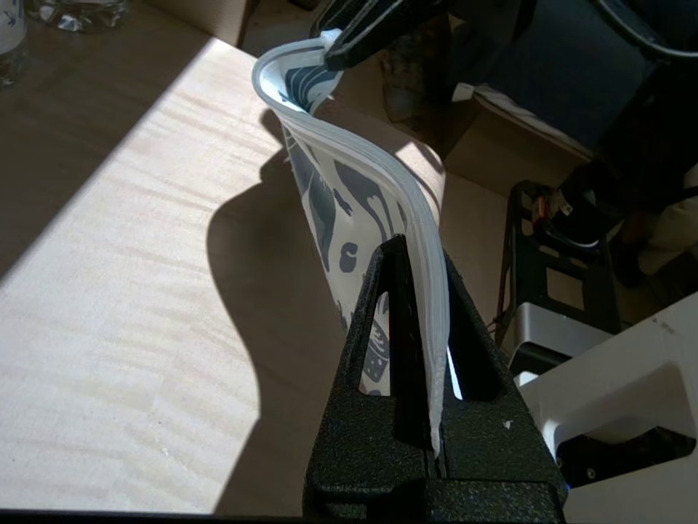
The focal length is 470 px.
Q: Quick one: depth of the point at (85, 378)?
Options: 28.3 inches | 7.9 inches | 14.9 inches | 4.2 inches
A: 7.9 inches
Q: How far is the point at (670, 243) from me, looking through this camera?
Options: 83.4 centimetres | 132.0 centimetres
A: 132.0 centimetres
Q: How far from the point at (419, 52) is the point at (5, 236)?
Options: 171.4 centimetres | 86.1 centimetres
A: 171.4 centimetres
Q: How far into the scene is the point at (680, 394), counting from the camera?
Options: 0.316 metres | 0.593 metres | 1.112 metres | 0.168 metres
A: 0.316 metres
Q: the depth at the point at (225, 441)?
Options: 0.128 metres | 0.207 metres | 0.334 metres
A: 0.207 metres
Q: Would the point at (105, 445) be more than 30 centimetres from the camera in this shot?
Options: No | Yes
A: No
